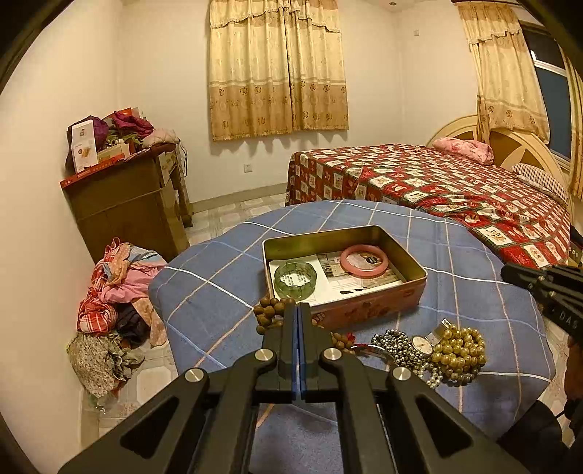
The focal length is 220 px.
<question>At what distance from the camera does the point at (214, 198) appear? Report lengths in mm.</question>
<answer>I'd say 2234 millimetres.</answer>
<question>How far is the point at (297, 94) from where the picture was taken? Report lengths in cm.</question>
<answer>Its depth is about 188.7 centimetres.</answer>
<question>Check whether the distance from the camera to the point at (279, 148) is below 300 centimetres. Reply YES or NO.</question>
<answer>YES</answer>
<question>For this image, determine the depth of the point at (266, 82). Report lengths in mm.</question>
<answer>Its depth is about 1726 millimetres.</answer>
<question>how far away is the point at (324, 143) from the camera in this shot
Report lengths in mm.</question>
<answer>2365 millimetres or so.</answer>
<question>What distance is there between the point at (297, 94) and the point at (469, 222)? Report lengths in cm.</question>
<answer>Approximately 212.1 centimetres.</answer>
